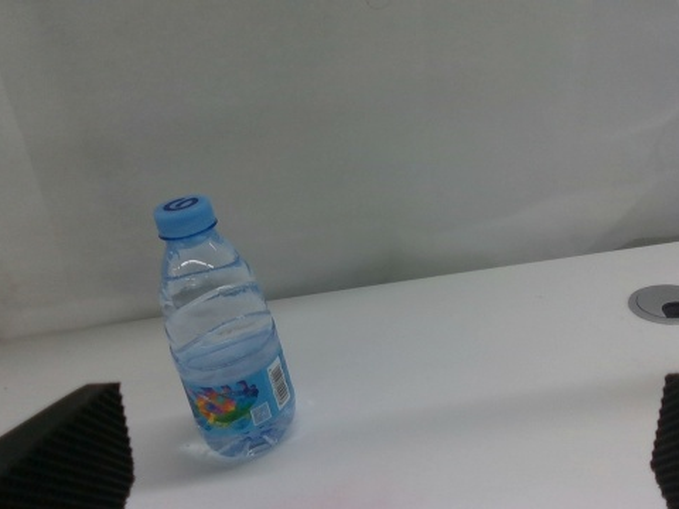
Do you know how far the fingertips are from the round grey grommet? Tell me briefly. Answer: The gap is 43.8 cm.
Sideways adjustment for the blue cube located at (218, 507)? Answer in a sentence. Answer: I can't answer that: there isn't a blue cube in the photo.
